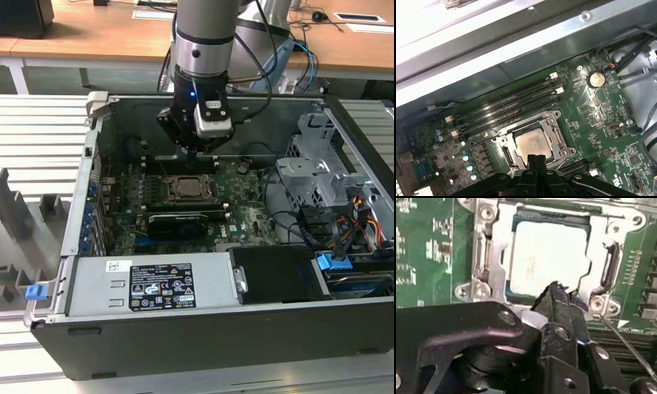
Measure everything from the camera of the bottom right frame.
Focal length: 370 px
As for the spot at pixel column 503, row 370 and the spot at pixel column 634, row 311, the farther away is the spot at pixel column 634, row 311.
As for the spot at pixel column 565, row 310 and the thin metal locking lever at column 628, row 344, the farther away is the thin metal locking lever at column 628, row 344.
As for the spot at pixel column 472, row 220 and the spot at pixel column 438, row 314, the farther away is the spot at pixel column 472, row 220.
